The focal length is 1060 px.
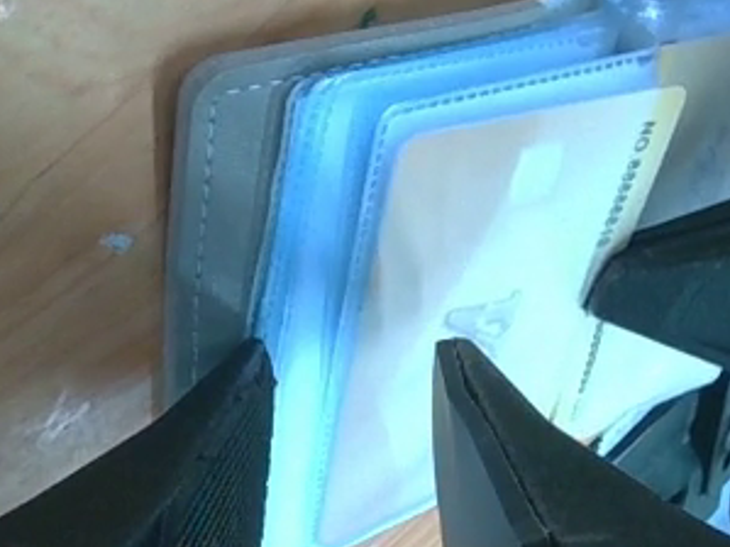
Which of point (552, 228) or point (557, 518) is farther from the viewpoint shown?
point (552, 228)

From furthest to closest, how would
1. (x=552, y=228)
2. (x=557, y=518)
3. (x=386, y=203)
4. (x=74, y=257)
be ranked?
(x=552, y=228) → (x=386, y=203) → (x=74, y=257) → (x=557, y=518)

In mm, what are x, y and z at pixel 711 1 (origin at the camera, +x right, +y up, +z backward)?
(59, 46, -177)

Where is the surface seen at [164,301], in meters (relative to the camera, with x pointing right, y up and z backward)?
(-0.027, -0.004, -0.140)

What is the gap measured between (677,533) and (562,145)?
0.300 ft

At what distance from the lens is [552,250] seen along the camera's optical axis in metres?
0.17

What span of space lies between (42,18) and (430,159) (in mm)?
58

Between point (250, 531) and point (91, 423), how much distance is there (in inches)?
1.06

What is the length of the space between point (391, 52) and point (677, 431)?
215 millimetres

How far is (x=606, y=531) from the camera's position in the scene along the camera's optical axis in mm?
80

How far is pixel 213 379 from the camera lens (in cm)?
12.1

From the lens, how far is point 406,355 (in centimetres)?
16.8

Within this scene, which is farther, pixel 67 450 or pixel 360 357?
pixel 360 357

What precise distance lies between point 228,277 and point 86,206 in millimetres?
25

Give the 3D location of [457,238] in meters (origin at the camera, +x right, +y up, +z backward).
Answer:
(0.014, 0.005, -0.159)

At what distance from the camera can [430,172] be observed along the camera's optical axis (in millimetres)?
147

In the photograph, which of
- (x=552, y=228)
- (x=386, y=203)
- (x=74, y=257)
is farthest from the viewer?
(x=552, y=228)

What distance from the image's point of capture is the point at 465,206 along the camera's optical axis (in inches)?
6.12

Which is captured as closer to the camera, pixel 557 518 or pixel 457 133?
pixel 557 518

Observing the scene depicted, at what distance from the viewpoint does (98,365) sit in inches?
5.39

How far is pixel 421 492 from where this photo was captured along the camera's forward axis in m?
0.20

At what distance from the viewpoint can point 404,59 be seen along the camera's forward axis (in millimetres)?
140

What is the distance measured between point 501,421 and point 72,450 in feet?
0.21
